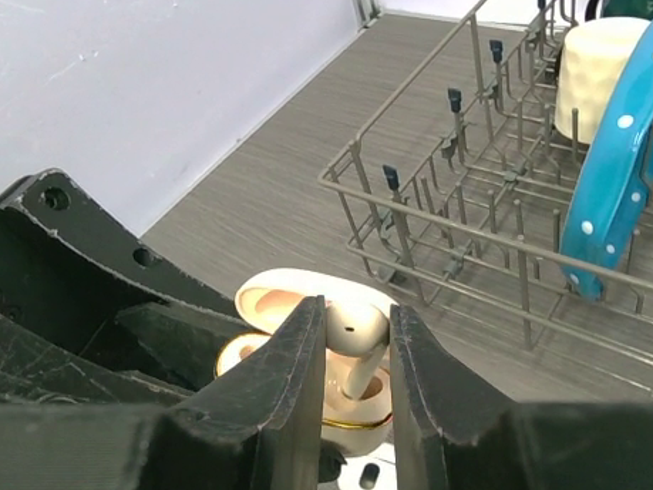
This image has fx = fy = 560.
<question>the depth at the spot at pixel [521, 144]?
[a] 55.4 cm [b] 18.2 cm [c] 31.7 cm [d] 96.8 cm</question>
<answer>a</answer>
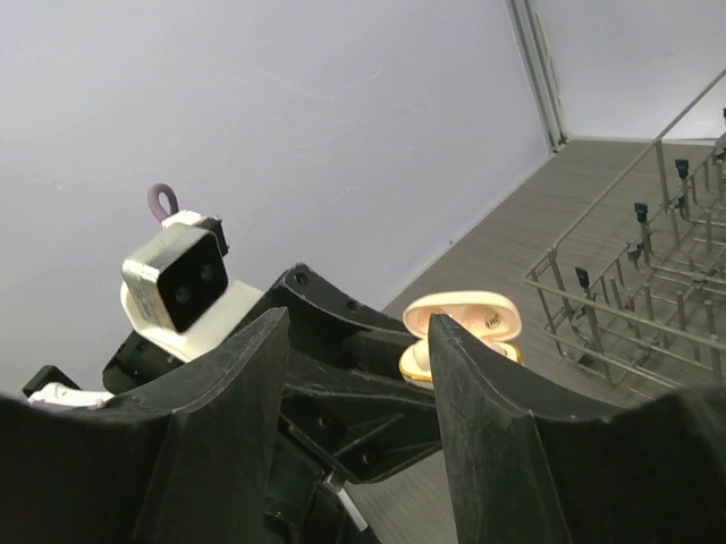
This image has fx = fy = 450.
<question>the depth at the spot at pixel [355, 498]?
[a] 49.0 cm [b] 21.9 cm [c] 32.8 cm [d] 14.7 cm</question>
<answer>a</answer>
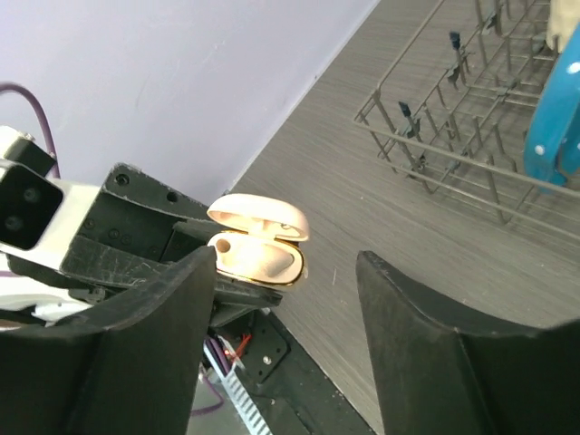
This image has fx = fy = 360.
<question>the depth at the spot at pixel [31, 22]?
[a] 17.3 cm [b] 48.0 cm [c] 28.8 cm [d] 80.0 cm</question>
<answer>b</answer>
